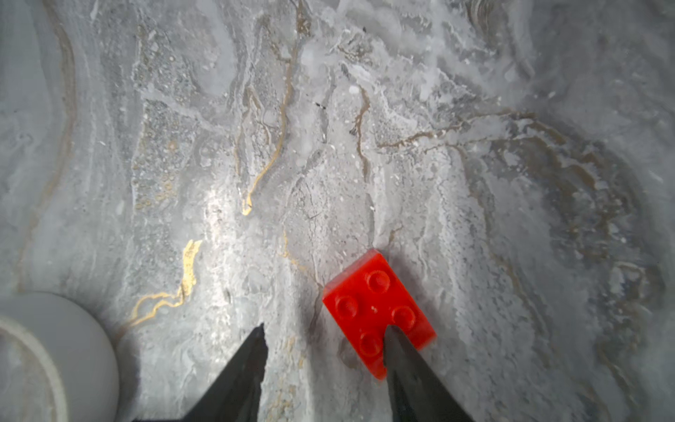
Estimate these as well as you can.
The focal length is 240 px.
Query: Has the red brick seen at x=376, y=310 got more than 73 mm of space between it and the camera?
Result: Yes
Query: what's the real distance the red brick seen at x=376, y=310 to the surface at x=460, y=54
Result: 124 mm
Query: How far is the surface at x=550, y=100 from me, looking through this camera?
Result: 116 mm
Query: Find the depth of the surface at x=572, y=317.
Result: 111 mm
